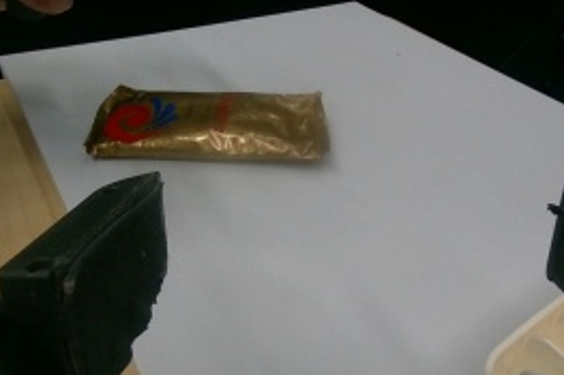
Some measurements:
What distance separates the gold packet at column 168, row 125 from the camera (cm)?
38.7
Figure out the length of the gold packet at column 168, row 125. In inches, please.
7.7
